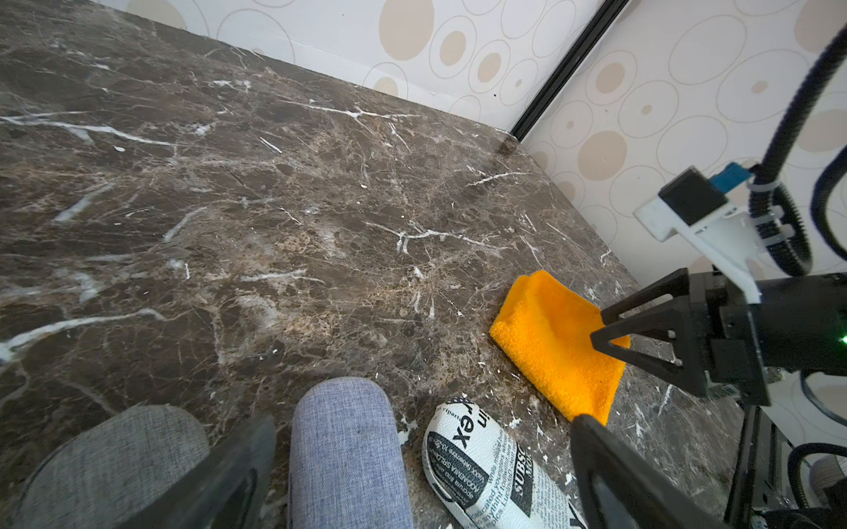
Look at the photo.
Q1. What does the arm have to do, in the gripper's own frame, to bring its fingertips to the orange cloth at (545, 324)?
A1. It's 13.4 cm to the right, 10.9 cm down and 19.3 cm forward in the gripper's frame.

